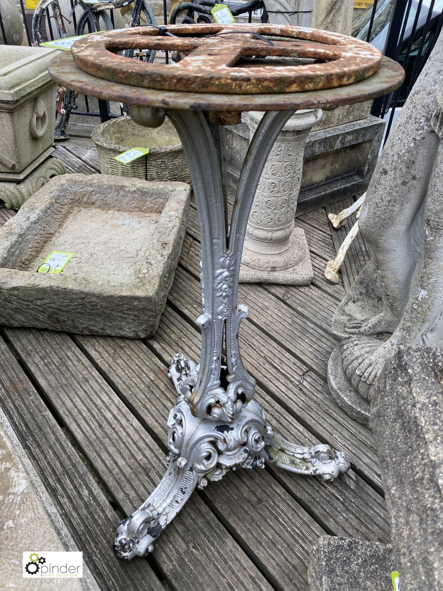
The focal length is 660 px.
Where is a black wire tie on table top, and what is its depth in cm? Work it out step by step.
Location: (169, 34)
Opposite edges: (141, 26), (272, 41)
Span in pixels = sqrt((272 - 141)^2 + (41 - 26)^2) = 132 px
Actual span: about 22.6 cm
Distance from the camera = focal length * actual span / span in pixels = 660 * 22.6 / 132 = 113.0 cm
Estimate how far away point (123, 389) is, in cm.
155.1
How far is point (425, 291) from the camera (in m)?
1.30
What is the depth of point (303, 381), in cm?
158.7
